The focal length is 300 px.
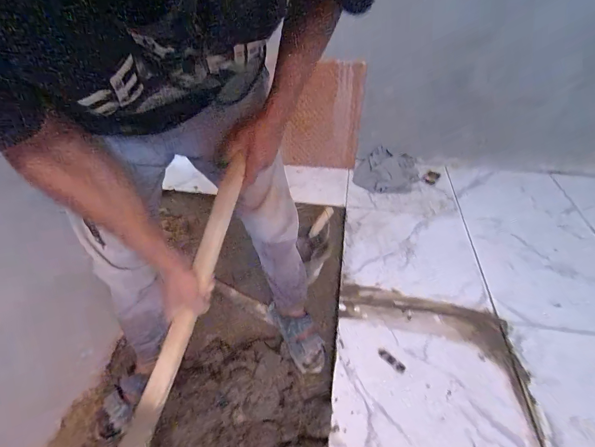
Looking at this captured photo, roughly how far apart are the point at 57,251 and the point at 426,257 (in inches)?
45.85

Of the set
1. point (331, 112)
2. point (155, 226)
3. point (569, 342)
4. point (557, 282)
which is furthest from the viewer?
point (331, 112)

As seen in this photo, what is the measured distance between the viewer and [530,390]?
2.616 ft

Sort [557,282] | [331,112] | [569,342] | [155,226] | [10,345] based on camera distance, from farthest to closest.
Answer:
[331,112], [557,282], [569,342], [10,345], [155,226]

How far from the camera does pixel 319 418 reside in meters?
0.736

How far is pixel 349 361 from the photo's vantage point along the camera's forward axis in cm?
83.7

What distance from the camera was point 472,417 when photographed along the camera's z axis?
0.724m

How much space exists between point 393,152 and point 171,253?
1.371 meters

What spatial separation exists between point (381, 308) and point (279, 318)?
342mm

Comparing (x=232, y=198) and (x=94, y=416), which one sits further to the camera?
(x=94, y=416)

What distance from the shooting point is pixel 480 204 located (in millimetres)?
1525

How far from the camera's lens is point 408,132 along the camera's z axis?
1.617m

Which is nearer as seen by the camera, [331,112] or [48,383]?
[48,383]

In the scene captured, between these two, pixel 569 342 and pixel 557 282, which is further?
pixel 557 282

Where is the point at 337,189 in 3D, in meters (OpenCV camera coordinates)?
(0.201, -0.173, 1.499)

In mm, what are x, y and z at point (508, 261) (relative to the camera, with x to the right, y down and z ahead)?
(894, 163, 1258)

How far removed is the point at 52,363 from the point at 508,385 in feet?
3.747

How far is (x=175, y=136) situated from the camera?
501 millimetres

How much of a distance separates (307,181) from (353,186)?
25.9cm

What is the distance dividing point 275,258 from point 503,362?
703mm

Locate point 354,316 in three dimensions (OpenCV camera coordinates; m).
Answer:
(0.186, 0.301, 0.951)

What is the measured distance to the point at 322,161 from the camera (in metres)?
1.632

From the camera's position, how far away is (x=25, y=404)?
62.7 cm
